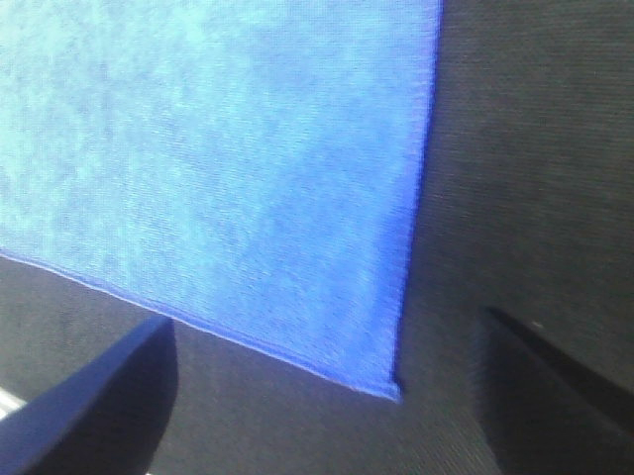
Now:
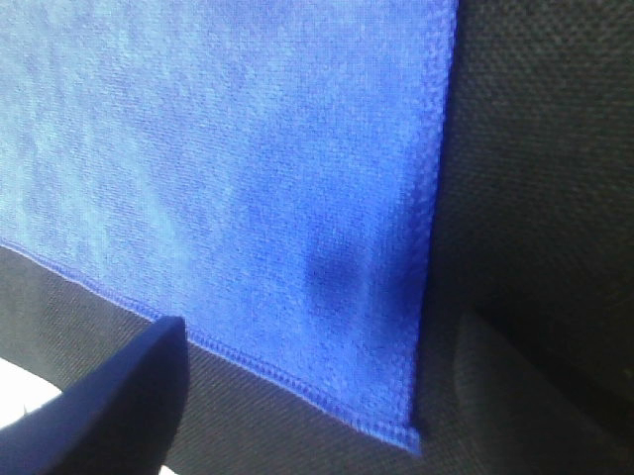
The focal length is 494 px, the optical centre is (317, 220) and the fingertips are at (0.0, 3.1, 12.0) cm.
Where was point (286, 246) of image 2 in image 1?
[301, 250]
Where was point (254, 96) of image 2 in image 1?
[285, 140]
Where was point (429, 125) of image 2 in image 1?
[413, 163]
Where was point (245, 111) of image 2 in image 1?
[277, 150]
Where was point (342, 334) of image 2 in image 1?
[342, 316]
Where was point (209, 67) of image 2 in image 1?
[250, 118]
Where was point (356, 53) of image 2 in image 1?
[364, 115]
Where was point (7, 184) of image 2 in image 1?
[36, 205]
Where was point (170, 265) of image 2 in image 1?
[197, 271]
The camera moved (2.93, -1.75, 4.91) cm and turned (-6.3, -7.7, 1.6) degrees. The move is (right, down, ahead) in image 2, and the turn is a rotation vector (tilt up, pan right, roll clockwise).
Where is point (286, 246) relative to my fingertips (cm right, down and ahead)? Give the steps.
In image 1: (301, 250)
Lens distortion: small
Corrected for the turn = (301, 250) rotated by (6.3, 7.7, -1.6) degrees = (368, 195)
Shift in x = 368 - 286 = 82 px
Pixels from centre = 368 - 317 = 51 px
Depth = (focal length · move right - pixels from centre · move ahead) / shift = (494 · 2.93 - 51 · 4.91) / 82 = (1447.42 - 250.41) / 82 = 1197.01 / 82 = 14.6 cm
Right of the camera = (x - centre x) · depth / focal length = (286 - 317) · 14.6 / 494 = -0.9 cm
Down from the camera = (y - centre y) · depth / focal length = (246 - 220) · 14.6 / 494 = 0.8 cm
Offset = (right, down, depth) - fingertips = (-0.9, 0.8, 14.6) - (0.0, 3.1, 12.0) = (-0.9, -2.3, 2.6) cm
If I closed now, would that point be between the fingertips? no
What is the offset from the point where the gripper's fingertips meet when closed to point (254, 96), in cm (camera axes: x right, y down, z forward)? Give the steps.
In image 1: (285, 140)
Lens distortion: small
Corrected for the turn = (285, 140) rotated by (6.3, 7.7, -1.6) degrees = (349, 83)
Shift in x = 349 - 254 = 95 px
Pixels from centre = 349 - 317 = 32 px
Depth = (focal length · move right - pixels from centre · move ahead) / shift = (494 · 2.93 - 32 · 4.91) / 95 = (1447.42 - 157.12) / 95 = 1290.3 / 95 = 13.6 cm
Right of the camera = (x - centre x) · depth / focal length = (254 - 317) · 13.6 / 494 = -1.7 cm
Down from the camera = (y - centre y) · depth / focal length = (96 - 220) · 13.6 / 494 = -3.4 cm
Offset = (right, down, depth) - fingertips = (-1.7, -3.4, 13.6) - (0.0, 3.1, 12.0) = (-1.7, -6.5, 1.6) cm
If I closed now, would that point be between the fingertips? no
